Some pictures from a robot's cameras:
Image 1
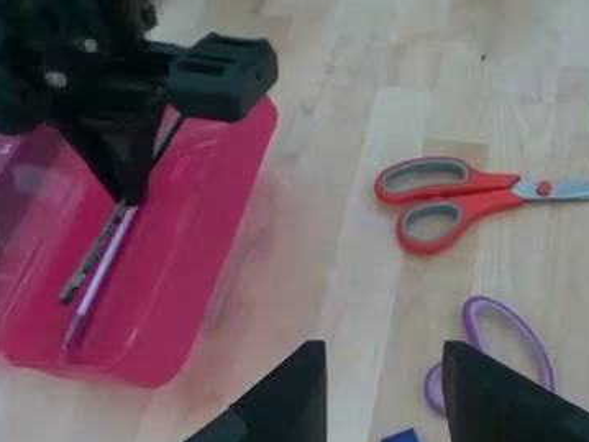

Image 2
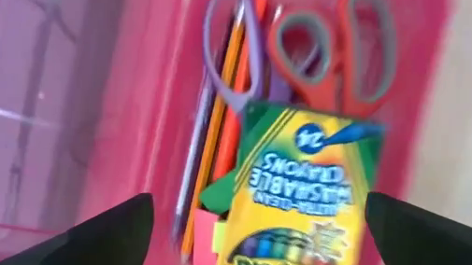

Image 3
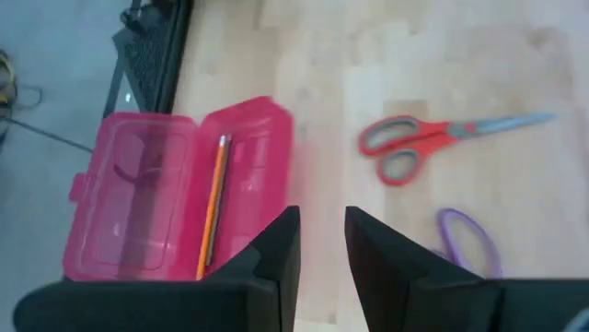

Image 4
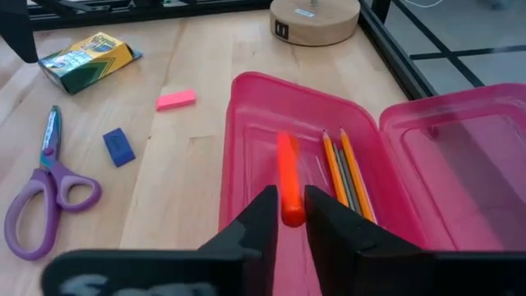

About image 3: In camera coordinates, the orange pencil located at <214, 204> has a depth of 36.3 cm.
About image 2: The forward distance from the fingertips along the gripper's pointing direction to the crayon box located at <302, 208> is 3.7 cm.
